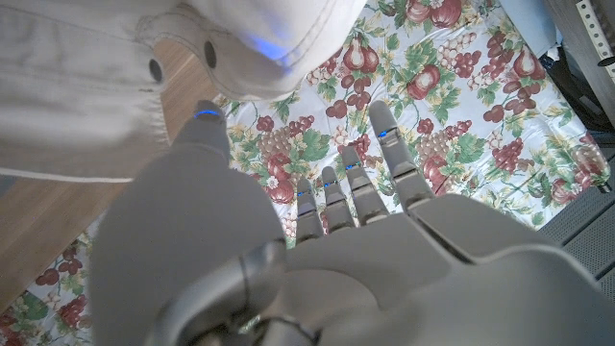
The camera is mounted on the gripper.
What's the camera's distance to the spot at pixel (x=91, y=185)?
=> 43.0 centimetres
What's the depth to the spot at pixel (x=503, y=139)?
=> 56.0 centimetres
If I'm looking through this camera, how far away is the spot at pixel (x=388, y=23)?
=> 52.1 centimetres
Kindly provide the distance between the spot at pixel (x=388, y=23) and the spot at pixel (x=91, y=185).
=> 73.4 centimetres
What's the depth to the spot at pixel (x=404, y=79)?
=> 53.3 centimetres
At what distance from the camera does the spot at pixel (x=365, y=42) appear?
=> 52.3 centimetres
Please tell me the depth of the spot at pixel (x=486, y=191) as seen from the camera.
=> 57.8 centimetres
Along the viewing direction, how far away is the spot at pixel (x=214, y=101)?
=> 52.7 centimetres
